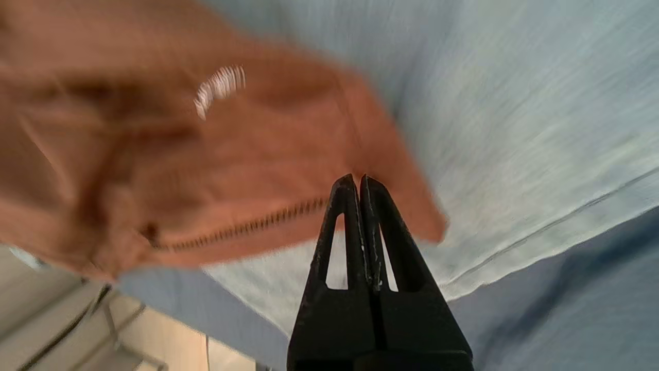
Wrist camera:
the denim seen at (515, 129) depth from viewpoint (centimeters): 14.5
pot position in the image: No pot in view
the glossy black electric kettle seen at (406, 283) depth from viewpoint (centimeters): Not in the image
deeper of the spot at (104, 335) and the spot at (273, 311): spot at (104, 335)
